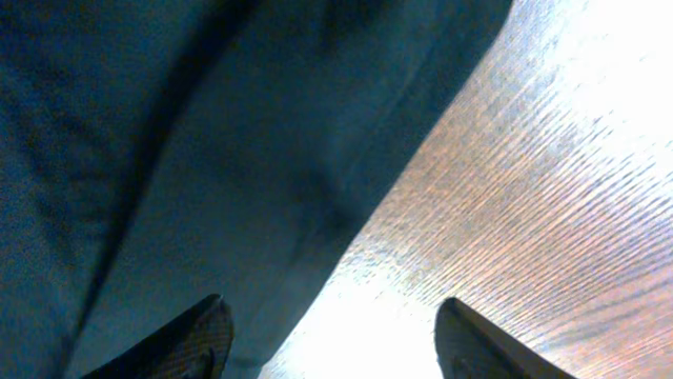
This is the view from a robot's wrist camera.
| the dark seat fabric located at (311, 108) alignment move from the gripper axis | left: 0.7 cm / up: 4.8 cm |
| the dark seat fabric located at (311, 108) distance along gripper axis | 4.3 cm |
